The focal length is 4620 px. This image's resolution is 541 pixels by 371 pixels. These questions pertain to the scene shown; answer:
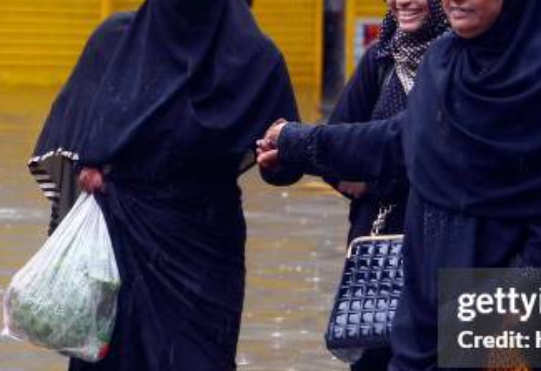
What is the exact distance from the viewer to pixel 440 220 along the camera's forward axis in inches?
386

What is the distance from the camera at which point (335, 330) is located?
35.6ft

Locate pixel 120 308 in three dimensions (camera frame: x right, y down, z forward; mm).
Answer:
(-377, 310, 11656)

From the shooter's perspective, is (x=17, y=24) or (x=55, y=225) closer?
(x=55, y=225)

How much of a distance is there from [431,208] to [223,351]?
214 cm

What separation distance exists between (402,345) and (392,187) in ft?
4.24

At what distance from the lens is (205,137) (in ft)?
38.1

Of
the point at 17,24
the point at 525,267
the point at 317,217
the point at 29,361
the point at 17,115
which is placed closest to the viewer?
the point at 525,267

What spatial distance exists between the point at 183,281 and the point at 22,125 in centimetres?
2049

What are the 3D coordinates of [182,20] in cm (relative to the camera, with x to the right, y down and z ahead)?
(-22, -42, 1180)

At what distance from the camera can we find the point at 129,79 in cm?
1177

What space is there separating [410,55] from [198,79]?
2.49 ft

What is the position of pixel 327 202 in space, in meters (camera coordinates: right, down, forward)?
(0.30, 0.09, 24.24)

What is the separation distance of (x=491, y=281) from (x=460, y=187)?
227 mm

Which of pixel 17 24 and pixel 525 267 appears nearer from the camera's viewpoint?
pixel 525 267

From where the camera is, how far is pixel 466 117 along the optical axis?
977cm

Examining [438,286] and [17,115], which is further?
[17,115]

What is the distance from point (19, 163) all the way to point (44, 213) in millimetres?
4664

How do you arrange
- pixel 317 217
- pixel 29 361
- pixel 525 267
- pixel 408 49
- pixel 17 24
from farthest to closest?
pixel 17 24, pixel 317 217, pixel 29 361, pixel 408 49, pixel 525 267

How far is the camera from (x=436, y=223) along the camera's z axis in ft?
32.2

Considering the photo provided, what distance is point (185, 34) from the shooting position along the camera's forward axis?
11.8m

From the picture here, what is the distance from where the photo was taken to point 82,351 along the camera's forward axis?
11.4m

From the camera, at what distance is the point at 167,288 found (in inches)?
461
